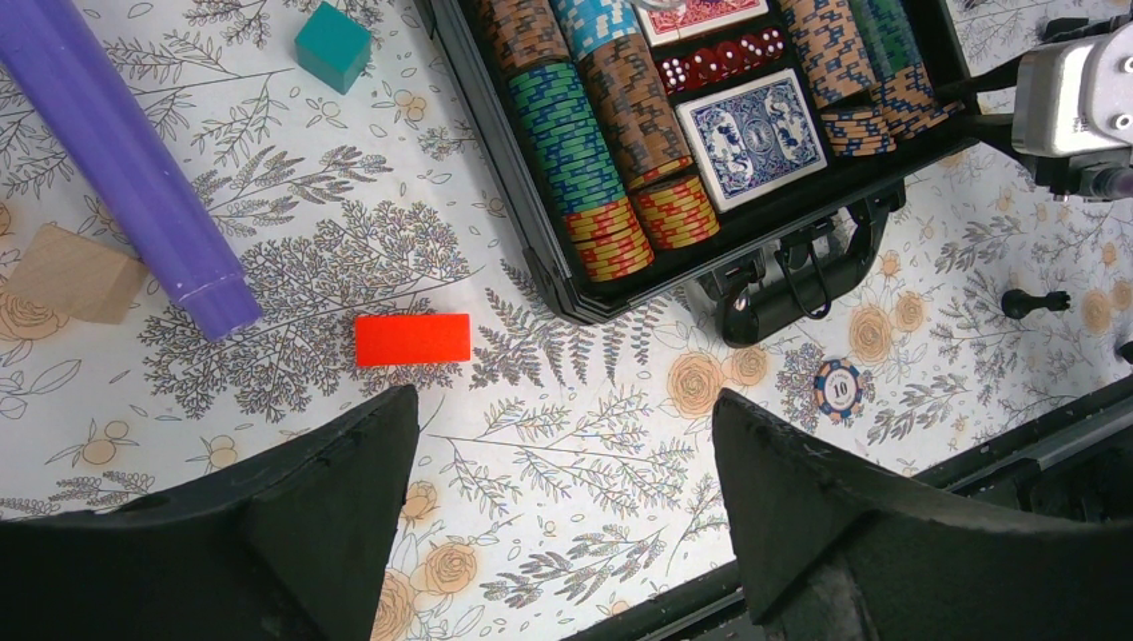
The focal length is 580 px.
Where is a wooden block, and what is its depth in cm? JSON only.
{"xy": [76, 277], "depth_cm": 22.2}
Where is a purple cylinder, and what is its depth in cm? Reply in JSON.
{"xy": [52, 56], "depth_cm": 22.1}
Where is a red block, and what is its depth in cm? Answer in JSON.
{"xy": [394, 339], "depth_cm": 27.7}
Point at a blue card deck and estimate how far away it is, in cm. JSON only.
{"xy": [748, 127], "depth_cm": 33.9}
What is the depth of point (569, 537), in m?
0.320
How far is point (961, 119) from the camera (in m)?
0.373
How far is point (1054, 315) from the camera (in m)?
0.472
